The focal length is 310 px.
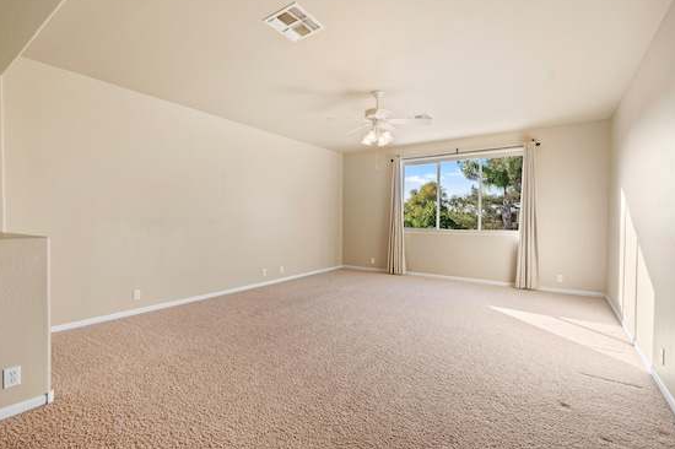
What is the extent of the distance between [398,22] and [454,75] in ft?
3.83

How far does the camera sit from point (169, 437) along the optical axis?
1705 millimetres

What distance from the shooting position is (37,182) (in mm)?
3166

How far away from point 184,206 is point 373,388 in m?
3.55

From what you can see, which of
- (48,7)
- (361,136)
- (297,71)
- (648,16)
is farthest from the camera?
(361,136)

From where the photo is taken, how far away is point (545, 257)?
16.8 ft

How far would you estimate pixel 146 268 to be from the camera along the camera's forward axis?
3995 millimetres

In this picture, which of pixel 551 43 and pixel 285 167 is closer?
pixel 551 43

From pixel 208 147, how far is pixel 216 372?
3.34 m

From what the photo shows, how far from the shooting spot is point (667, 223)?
2095 millimetres

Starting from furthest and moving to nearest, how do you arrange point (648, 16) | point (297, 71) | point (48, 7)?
point (297, 71) → point (648, 16) → point (48, 7)

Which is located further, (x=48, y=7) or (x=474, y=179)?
(x=474, y=179)

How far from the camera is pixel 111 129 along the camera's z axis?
3.66m

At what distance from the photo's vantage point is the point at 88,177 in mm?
3508

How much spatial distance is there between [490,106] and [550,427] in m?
3.77

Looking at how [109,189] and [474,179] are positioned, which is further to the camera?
[474,179]

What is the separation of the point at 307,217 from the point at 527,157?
4.19 m

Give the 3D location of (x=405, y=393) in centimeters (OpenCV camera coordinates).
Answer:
(47, 116, 212)

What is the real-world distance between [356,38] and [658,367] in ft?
11.3

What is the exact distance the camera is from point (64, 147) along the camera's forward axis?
10.9ft

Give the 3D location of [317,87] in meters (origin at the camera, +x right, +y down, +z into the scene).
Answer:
(-0.23, -1.59, 3.60)

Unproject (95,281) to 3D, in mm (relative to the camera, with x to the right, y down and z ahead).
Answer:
(-2696, 636, 3539)

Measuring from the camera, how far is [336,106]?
13.8 ft
